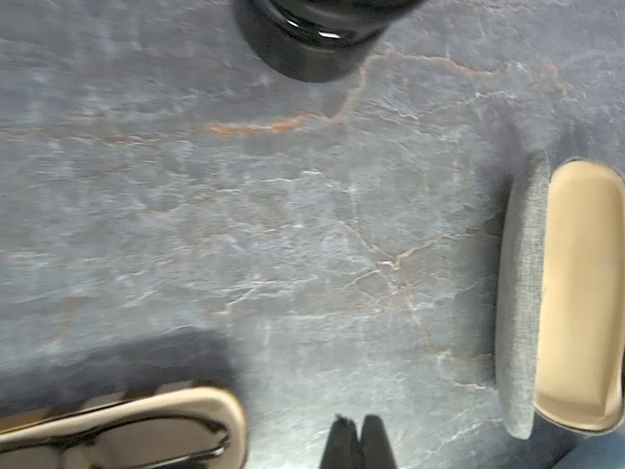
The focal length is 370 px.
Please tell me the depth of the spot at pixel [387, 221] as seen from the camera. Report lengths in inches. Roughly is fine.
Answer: The spot at pixel [387, 221] appears at a camera distance of 9 inches.
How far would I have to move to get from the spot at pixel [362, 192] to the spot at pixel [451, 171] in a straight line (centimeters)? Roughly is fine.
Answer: From the spot at pixel [362, 192] to the spot at pixel [451, 171] it is 6 centimeters.
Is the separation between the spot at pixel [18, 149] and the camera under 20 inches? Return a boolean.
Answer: True
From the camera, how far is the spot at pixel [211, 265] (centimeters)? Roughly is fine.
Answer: Measured from the camera, the spot at pixel [211, 265] is 22 centimeters away.
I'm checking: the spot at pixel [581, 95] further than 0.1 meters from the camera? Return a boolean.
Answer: True
